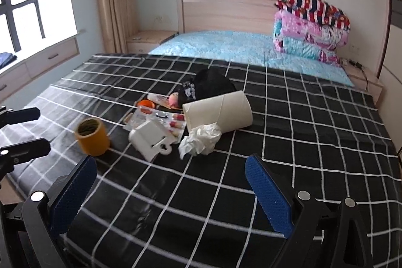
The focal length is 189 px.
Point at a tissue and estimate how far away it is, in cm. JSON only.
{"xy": [201, 139], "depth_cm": 22.3}
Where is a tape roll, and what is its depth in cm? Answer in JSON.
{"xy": [92, 136], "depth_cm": 23.1}
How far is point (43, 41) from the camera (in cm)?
143.2
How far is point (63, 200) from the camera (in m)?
0.067
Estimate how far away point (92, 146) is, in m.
0.238
